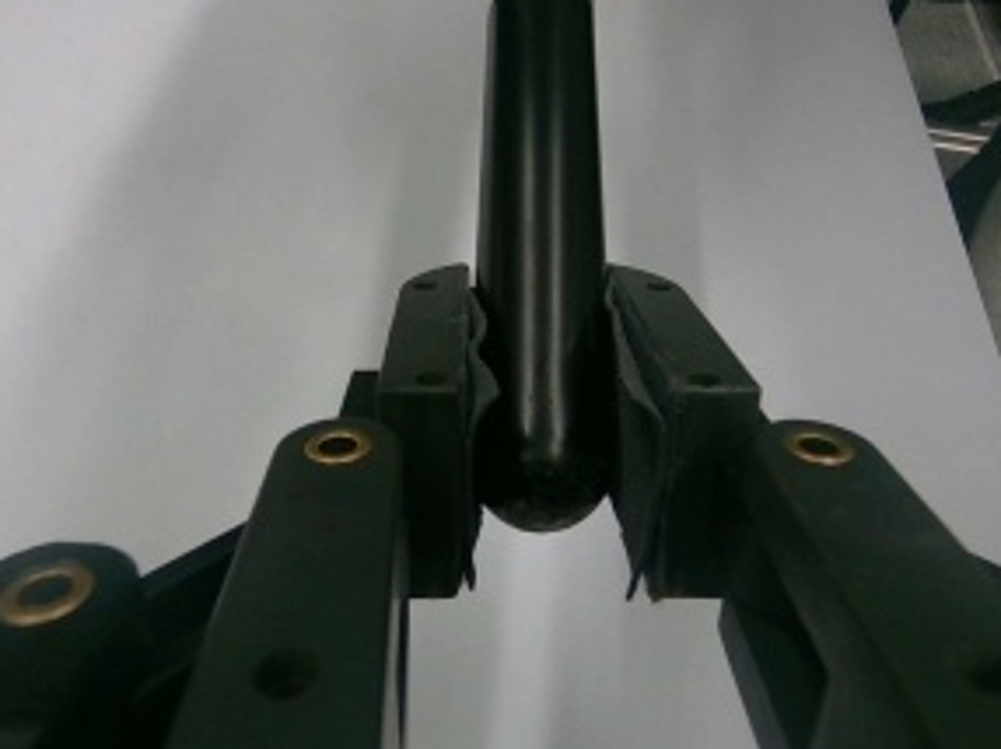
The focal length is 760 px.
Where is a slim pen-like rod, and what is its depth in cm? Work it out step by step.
Position in the image: (540, 260)
Endpoints: (477, 253), (603, 253)
Size in pixels = 603 - 477 = 126 px
Actual size ≈ 1.8 cm
Distance from the camera = focal length × actual size / size in pixels = 760 × 1.8 / 126 = 10.9 cm
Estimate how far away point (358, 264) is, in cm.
18.6
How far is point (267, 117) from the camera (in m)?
0.216
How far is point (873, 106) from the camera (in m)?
0.231
